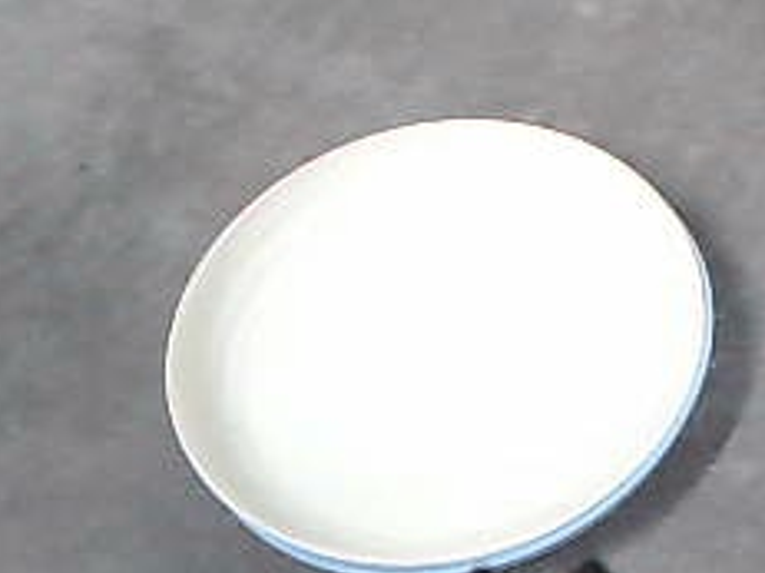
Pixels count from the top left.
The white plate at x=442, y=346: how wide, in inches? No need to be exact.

8 inches

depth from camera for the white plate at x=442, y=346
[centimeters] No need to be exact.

57 centimeters

